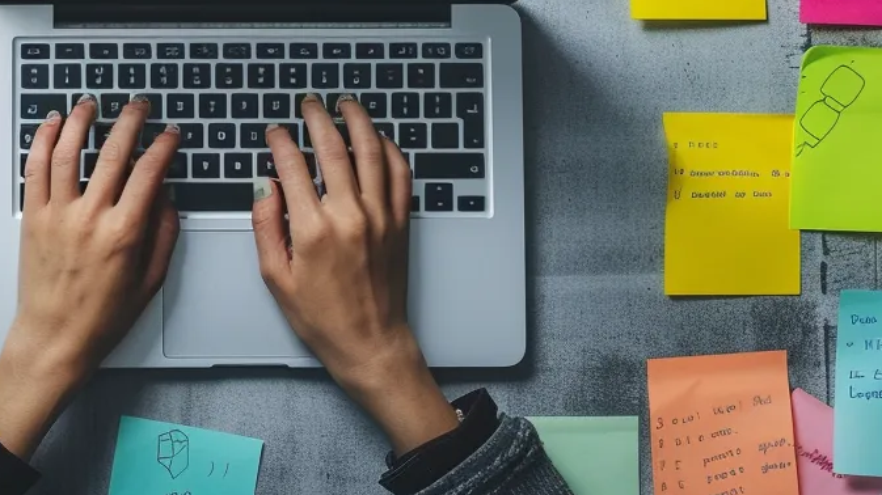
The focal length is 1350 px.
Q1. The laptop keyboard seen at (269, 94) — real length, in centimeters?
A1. 25.7

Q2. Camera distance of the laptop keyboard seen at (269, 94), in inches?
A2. 29.0

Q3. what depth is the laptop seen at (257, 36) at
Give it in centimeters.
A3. 73.7

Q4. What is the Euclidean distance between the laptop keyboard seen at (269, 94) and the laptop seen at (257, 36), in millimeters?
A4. 33

